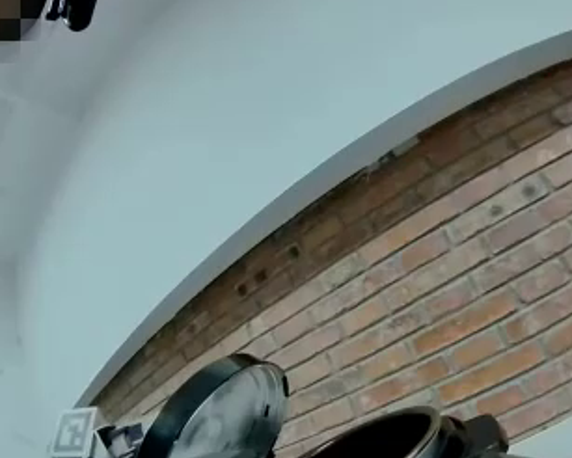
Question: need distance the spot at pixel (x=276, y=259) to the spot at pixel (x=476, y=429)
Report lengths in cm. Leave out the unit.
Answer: 62.5

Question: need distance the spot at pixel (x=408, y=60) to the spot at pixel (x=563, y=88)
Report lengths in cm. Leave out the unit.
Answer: 37.6

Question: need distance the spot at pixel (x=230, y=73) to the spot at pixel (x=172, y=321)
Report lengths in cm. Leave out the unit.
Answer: 79.2

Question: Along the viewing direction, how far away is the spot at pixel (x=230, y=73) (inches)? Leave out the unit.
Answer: 33.5

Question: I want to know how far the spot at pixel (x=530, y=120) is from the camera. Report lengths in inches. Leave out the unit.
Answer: 19.4

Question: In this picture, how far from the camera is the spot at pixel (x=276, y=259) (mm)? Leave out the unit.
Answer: 751

